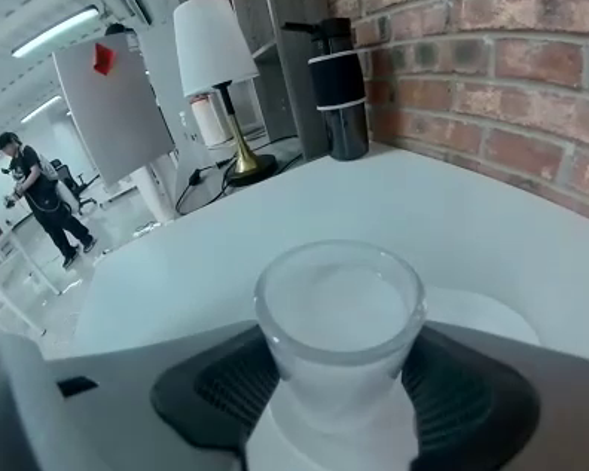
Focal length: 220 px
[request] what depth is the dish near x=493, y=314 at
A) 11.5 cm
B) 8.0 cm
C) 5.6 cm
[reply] A)
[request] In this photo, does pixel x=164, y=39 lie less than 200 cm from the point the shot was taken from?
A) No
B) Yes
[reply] B)
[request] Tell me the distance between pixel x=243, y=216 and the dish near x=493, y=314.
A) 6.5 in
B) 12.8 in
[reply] B)
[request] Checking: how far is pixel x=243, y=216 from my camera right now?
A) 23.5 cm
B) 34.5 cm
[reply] B)
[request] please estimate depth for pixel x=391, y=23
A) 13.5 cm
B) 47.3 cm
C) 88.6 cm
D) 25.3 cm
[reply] D)
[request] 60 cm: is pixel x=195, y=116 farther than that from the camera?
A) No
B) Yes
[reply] B)
